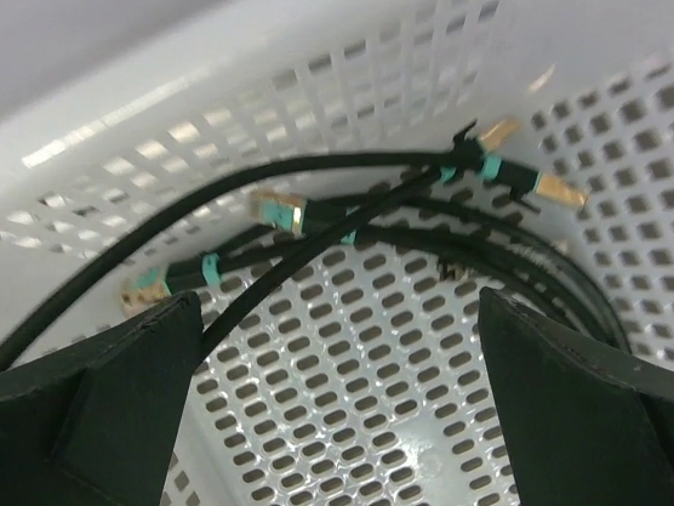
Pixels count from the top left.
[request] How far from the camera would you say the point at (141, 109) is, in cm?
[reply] Around 11.8 cm.
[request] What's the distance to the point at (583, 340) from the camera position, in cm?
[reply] Roughly 10.0 cm from the viewpoint.
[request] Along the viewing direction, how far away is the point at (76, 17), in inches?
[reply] It's about 8.5 in away.
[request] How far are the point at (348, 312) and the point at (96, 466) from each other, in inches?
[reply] Best guess: 5.5 in.
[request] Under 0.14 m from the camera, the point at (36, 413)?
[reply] yep
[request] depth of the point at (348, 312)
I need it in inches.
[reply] 8.6 in, roughly.
